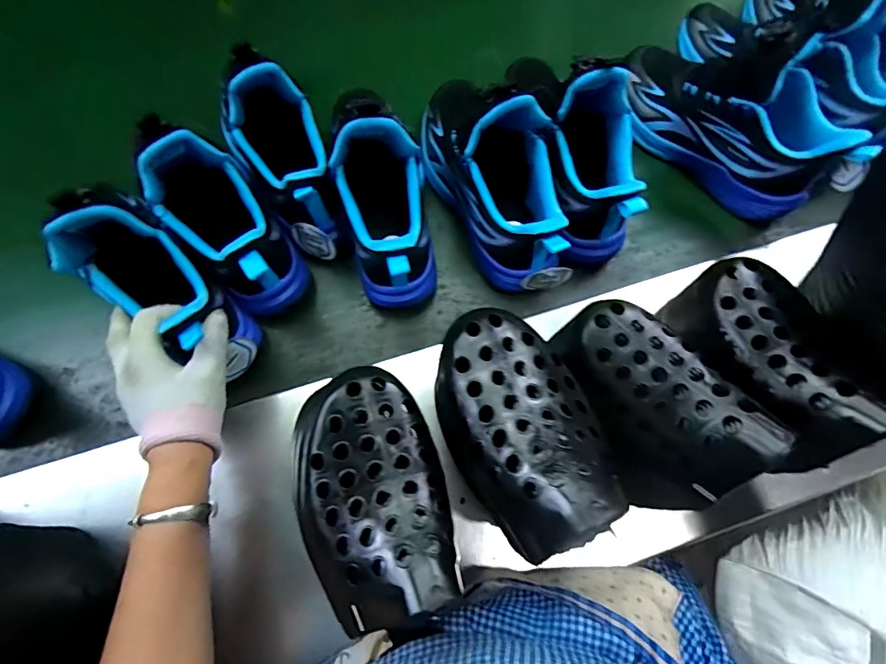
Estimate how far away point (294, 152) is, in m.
0.388
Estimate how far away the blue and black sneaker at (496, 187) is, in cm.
42.4
